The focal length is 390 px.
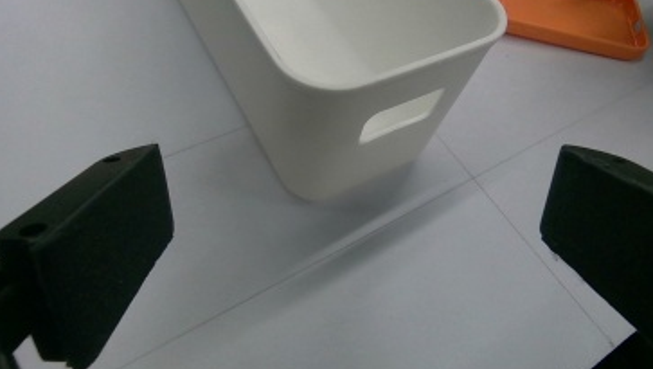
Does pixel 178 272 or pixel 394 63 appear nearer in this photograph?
pixel 178 272

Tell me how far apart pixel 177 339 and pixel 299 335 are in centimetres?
5.4

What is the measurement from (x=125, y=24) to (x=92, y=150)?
4.05 inches

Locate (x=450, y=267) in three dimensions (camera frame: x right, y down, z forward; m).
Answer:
(0.064, 0.043, 0.199)

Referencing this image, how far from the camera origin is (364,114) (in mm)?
145

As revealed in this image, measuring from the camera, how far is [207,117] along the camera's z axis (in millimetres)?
232

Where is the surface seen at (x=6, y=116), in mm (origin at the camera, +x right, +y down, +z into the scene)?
(-179, -38, 220)

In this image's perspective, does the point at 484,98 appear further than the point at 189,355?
Yes

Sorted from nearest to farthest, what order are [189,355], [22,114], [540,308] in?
[189,355]
[540,308]
[22,114]

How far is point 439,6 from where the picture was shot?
18.2cm

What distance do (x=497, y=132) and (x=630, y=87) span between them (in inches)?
4.79

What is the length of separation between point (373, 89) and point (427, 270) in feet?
0.347

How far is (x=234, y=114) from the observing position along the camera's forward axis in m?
0.235

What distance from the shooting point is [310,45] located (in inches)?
10.53

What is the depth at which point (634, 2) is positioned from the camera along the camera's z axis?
320 mm

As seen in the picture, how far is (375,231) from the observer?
20.5 cm

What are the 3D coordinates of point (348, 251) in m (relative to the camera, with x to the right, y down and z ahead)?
(0.011, 0.034, 0.198)

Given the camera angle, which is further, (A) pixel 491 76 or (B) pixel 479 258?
(A) pixel 491 76

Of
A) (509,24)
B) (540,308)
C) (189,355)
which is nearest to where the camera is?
(189,355)

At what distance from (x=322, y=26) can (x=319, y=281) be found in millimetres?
182

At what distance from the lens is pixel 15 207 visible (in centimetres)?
19.3

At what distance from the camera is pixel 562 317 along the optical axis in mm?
190
